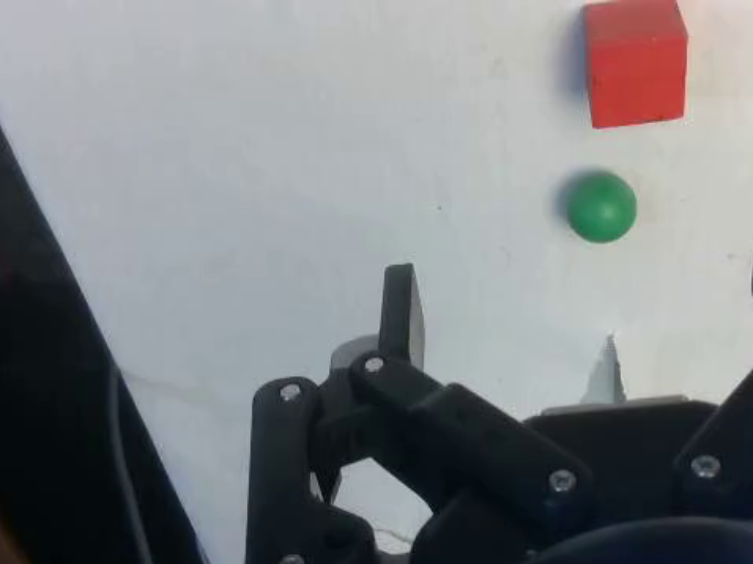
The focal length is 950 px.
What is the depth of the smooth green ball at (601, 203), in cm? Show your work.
Actual span ≈ 4.2 cm
Edges: (601, 172), (601, 241)
Span in pixels = 241 - 172 = 69 px
Distance = focal length * actual span / span in pixels = 950 * 4.2 / 69 = 57.8 cm
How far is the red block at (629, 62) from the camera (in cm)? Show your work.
Actual span ≈ 5.2 cm
Edges: (586, 64), (686, 61)
Span in pixels = sqrt((686 - 586)^2 + (64 - 61)^2) = 100 px
Distance = focal length * actual span / span in pixels = 950 * 5.2 / 100 = 49.4 cm
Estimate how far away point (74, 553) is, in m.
1.212
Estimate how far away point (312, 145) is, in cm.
59.3
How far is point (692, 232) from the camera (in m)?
0.635
